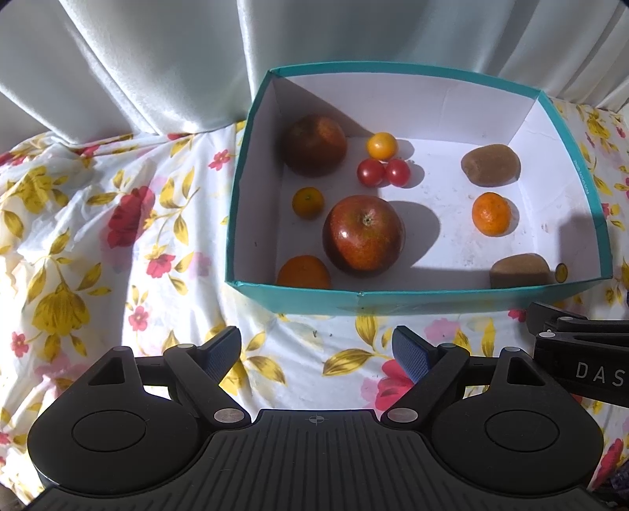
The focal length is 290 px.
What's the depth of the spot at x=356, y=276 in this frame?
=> Depth: 25.4 centimetres.
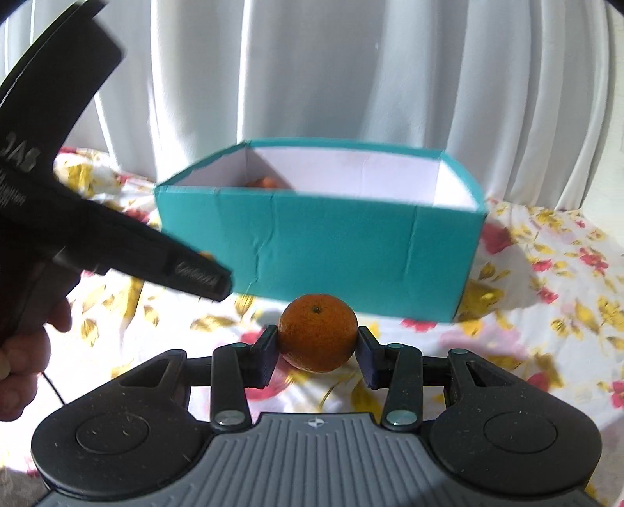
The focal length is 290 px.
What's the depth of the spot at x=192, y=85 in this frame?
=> Depth: 37.6 centimetres.
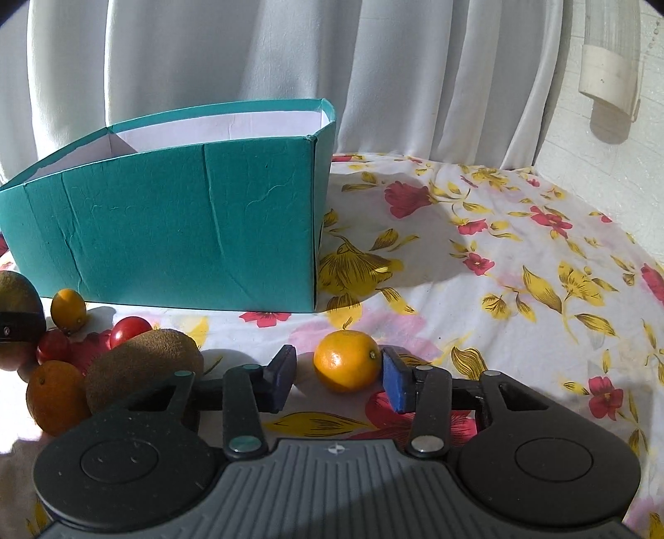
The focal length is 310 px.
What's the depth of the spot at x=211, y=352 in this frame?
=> Depth: 17.0 centimetres.
